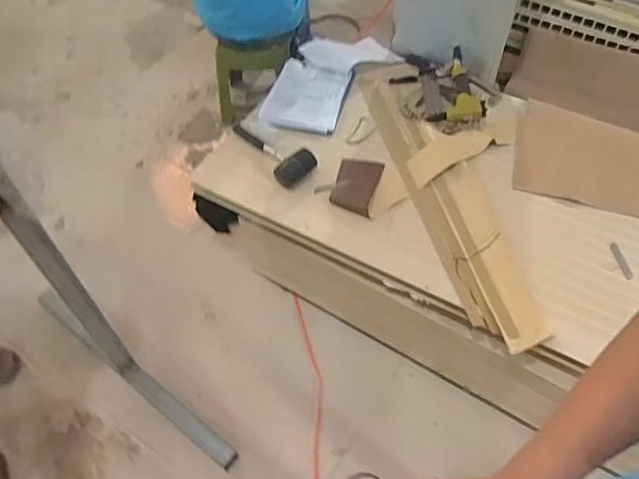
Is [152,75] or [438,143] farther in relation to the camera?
[152,75]

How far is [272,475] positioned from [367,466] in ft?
0.770

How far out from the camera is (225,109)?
1.987m

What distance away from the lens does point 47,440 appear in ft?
4.466

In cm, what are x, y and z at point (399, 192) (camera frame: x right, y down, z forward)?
(20.7, -12.1, 136.4)

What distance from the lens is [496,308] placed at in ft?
3.801

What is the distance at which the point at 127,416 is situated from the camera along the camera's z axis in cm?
140.6

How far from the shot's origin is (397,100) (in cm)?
158.5

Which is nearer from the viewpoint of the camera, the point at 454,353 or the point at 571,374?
the point at 571,374

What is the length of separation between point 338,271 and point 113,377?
2.301ft

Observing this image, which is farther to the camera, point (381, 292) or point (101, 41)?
point (101, 41)

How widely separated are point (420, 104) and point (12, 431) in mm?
1413

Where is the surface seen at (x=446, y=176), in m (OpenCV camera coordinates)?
(0.329, -0.163, 1.376)

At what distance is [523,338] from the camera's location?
111.3cm

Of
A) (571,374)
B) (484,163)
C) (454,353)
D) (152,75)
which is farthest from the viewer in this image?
(152,75)

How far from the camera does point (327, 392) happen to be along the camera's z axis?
4.705 ft

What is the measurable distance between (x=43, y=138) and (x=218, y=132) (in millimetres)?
679

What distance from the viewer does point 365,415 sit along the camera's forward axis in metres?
1.399

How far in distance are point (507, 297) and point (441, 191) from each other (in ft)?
1.066

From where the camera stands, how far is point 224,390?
4.634 feet

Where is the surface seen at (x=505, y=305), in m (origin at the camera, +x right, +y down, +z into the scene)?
(0.407, 0.144, 1.162)

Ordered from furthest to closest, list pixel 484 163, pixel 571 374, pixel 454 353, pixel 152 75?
pixel 152 75
pixel 484 163
pixel 454 353
pixel 571 374

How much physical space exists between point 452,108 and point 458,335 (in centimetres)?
62.9
